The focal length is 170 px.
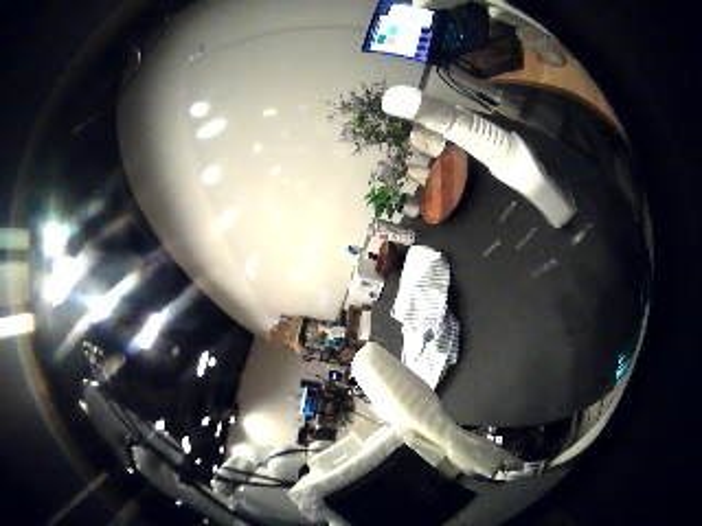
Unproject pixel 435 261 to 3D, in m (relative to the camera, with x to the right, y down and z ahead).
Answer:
(0.225, 0.006, 0.413)

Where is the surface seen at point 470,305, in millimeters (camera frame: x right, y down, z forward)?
(255, 98, 300)

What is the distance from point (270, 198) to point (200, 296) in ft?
12.26

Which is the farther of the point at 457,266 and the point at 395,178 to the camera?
the point at 395,178

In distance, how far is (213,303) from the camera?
345.5cm

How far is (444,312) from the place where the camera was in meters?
0.32

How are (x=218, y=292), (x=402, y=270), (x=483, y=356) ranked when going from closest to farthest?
1. (x=483, y=356)
2. (x=402, y=270)
3. (x=218, y=292)

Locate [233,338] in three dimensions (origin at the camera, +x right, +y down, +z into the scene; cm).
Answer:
(-357.4, 243.3, 416.5)

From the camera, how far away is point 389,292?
0.85m

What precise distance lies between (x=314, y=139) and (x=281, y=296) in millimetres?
1937

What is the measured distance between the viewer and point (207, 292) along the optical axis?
311.1 centimetres

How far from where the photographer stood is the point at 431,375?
1.025ft

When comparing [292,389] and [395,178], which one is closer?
[395,178]

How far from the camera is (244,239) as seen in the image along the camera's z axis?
4.648 ft

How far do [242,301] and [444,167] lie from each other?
3.76 m

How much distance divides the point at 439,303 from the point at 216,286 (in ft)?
12.55

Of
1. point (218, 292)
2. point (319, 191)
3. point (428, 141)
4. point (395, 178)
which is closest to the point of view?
point (428, 141)

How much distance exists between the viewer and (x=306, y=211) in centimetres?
113.6

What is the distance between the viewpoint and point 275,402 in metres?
3.86

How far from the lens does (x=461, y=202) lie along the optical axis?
395 millimetres

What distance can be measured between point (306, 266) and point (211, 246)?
5.371 ft

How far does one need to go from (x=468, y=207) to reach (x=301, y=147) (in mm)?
897

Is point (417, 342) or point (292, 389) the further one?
point (292, 389)
